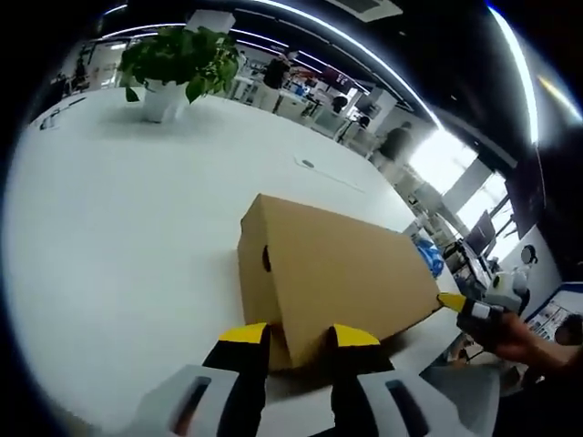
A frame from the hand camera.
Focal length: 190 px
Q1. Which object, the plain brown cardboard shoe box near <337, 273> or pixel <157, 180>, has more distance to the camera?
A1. pixel <157, 180>

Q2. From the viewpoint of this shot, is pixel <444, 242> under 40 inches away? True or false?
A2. false

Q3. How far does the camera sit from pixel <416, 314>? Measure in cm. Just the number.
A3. 17.4

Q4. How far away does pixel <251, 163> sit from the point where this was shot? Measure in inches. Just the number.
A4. 15.8

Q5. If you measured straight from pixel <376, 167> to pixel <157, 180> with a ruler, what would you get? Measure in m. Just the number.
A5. 3.586

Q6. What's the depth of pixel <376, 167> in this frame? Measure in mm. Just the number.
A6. 3187

